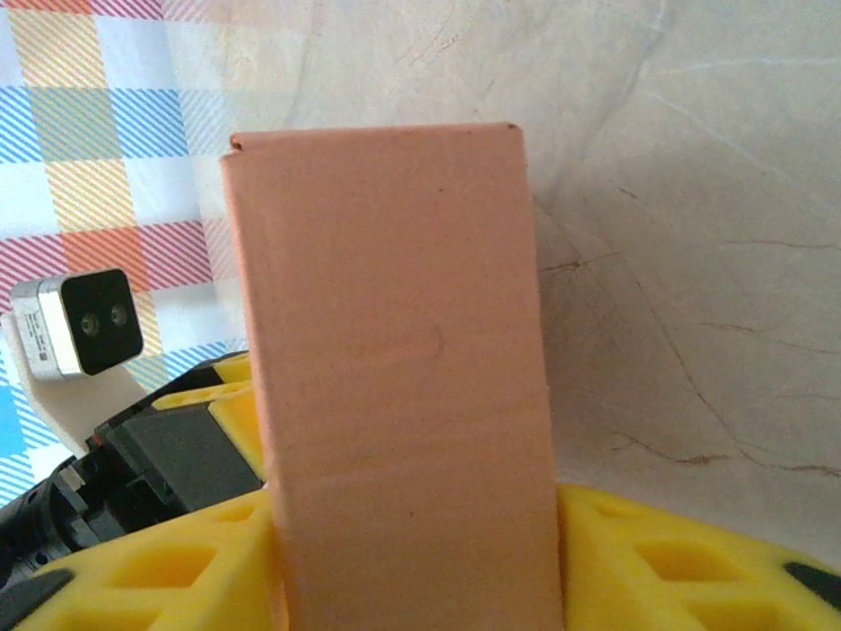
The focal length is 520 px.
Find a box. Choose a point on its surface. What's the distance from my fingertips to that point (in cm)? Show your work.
Where the fingertips would meet: pixel (422, 512), depth ≈ 9.3 cm
Box: pixel (394, 342), depth ≈ 7.5 cm
Forward = object depth − fingertip depth = 7.5 − 9.3 = -1.8 cm
Right of the fingertips ≈ -0.4 cm
Down from the fingertips ≈ -3.1 cm
Total distance = √(forward² + right² + down²) = √((-1.8)² + (-0.4)² + (-3.1)²) = 3.6 cm
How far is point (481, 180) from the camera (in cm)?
7.5
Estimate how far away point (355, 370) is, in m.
0.075
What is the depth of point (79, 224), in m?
0.648
